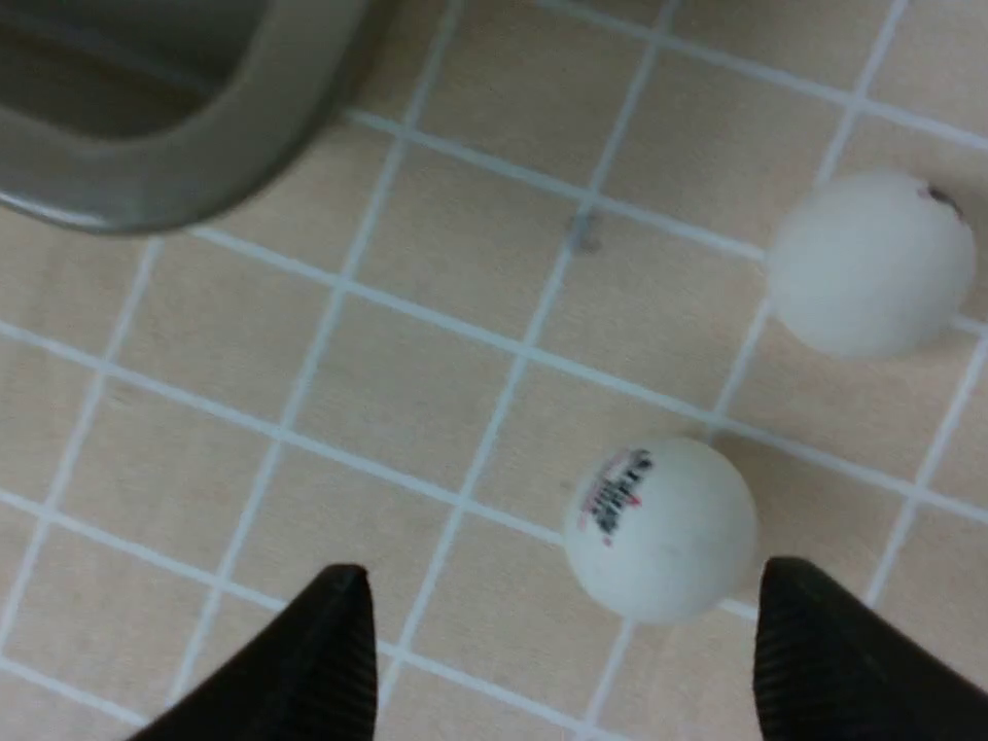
Q: Check whether the width of the ball at column 659, row 513 is under 0.09 m. Yes or no?
A: yes
